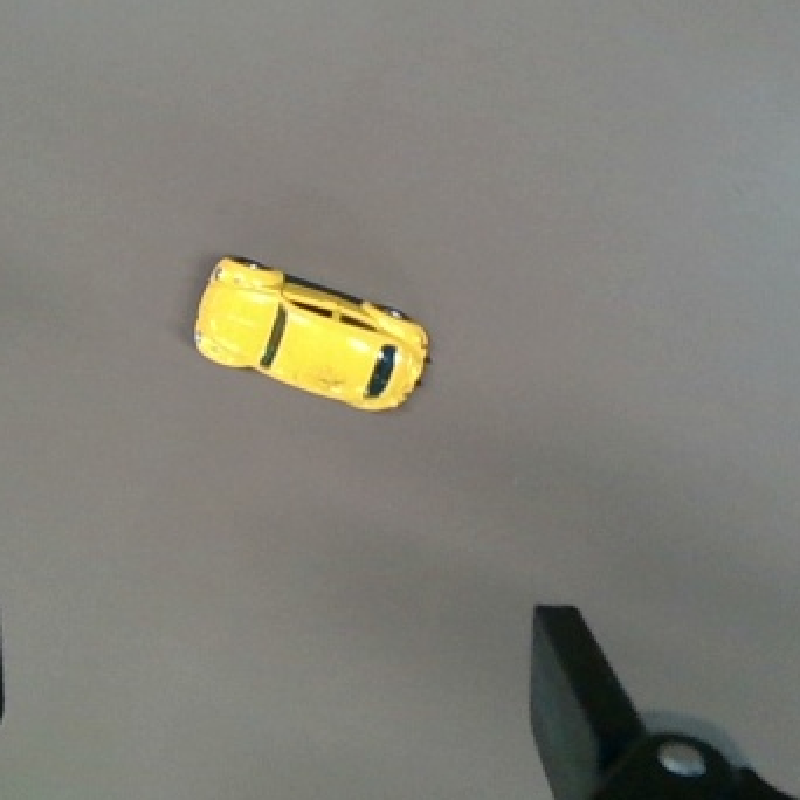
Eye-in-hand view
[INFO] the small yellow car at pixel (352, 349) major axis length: 10.3 cm
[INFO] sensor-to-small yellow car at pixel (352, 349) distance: 39.2 cm
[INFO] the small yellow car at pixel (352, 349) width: 4.6 cm
